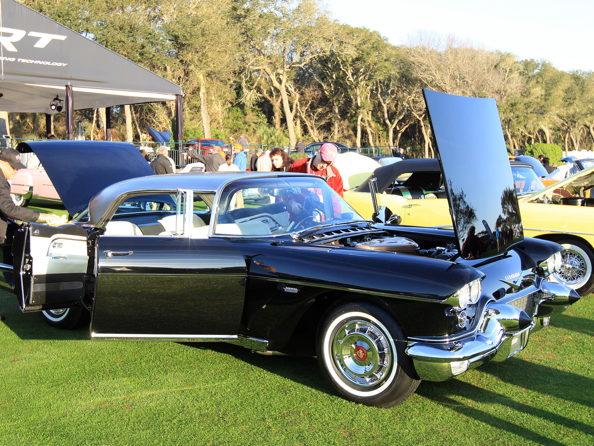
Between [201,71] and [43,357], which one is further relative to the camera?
[201,71]

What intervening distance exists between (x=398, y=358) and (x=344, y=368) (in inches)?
17.1

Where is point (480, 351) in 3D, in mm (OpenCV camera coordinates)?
(1130, 789, 3425)

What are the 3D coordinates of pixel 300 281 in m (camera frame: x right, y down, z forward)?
(0.02, 0.40, 3.81)

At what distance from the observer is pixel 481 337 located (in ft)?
11.5

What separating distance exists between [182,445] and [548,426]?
7.35ft

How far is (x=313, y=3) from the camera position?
41.9 metres

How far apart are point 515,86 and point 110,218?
44597 mm

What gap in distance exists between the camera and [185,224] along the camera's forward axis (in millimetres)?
4352

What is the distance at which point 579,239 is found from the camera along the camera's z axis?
6726mm

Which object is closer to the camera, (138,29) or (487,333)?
(487,333)

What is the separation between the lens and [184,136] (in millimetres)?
36216

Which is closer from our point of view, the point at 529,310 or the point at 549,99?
the point at 529,310

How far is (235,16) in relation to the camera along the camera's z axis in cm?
4111

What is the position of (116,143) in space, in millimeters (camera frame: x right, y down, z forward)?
(-2437, -1072, 7310)

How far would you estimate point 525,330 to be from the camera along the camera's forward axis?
3902 millimetres

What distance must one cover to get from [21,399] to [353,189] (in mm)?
6517

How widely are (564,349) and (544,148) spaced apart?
128 ft

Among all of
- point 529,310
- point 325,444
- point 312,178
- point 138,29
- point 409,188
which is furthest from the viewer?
point 138,29

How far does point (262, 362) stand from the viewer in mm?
4619

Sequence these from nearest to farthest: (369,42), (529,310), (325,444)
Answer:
(325,444) < (529,310) < (369,42)

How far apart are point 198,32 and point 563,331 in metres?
32.9

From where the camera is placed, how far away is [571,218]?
678 centimetres
